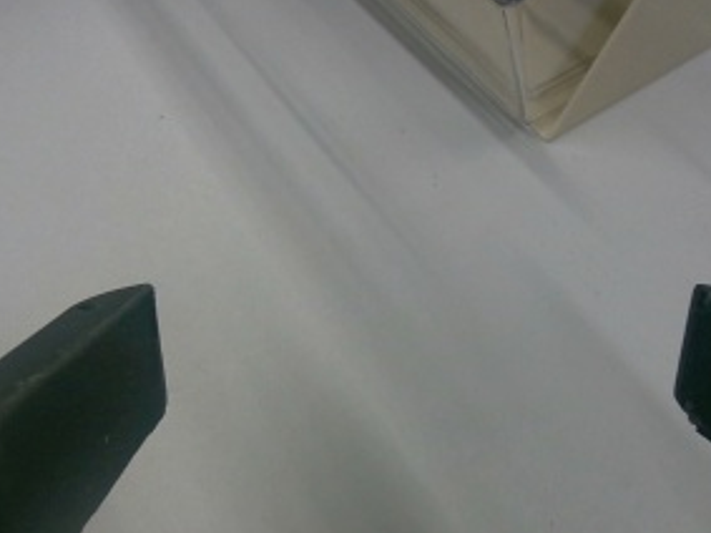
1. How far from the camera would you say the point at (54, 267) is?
The camera is 18.7 centimeters from the point at (54, 267).
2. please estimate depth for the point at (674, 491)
I'd estimate 15.7 centimeters.
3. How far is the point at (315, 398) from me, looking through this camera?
16.8 centimeters, roughly.
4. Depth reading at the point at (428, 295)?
18.6 centimeters from the camera.
